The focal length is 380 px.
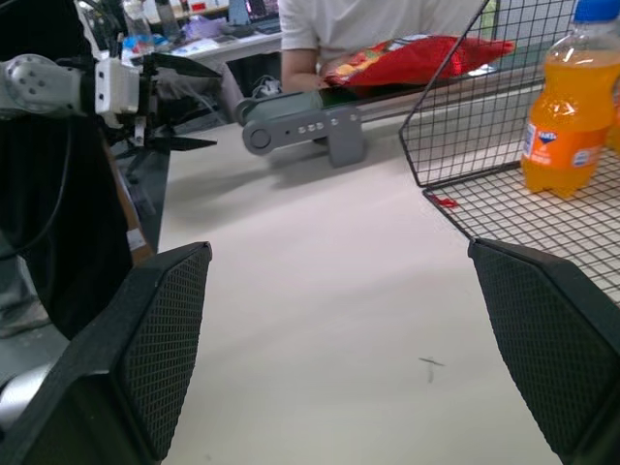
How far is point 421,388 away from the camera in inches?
8.72

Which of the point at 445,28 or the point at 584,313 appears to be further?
the point at 445,28

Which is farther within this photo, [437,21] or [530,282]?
[437,21]

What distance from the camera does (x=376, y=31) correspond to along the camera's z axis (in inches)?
32.99

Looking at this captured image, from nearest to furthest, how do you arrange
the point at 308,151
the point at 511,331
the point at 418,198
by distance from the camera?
the point at 511,331
the point at 418,198
the point at 308,151

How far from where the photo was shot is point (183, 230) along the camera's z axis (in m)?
0.413

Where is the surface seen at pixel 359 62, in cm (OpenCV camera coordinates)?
(6.9, -21.8, 48.5)

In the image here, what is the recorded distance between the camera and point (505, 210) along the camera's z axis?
0.358 m

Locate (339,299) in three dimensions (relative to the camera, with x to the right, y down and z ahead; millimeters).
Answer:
(26, 51, 291)

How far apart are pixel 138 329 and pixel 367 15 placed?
92.3 centimetres

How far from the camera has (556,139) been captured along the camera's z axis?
0.341m

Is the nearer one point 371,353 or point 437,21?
point 371,353

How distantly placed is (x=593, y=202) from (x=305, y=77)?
0.690m

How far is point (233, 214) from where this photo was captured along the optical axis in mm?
427

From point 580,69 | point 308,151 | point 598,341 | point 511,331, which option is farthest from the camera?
point 308,151

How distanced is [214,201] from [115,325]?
406 mm

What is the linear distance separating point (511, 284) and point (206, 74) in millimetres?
425

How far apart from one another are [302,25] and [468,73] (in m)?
0.522

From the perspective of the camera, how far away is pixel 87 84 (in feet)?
1.255

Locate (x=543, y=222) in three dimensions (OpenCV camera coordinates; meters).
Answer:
(0.211, -0.010, 0.337)

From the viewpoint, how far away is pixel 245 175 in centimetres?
50.6

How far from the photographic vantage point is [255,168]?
52.3 centimetres

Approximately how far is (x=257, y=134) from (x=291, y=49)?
0.542 m
